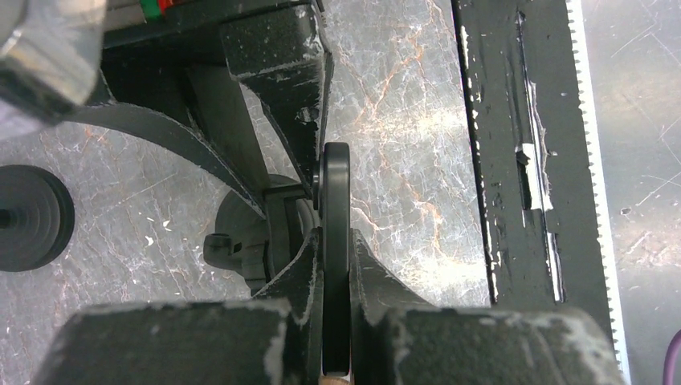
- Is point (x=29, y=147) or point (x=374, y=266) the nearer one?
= point (x=374, y=266)
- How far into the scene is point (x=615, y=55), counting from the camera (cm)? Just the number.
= 36
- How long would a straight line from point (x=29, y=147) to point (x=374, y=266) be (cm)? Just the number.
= 45
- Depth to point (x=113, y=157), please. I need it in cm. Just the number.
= 37
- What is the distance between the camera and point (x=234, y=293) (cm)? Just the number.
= 37
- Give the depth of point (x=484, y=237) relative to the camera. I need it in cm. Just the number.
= 36
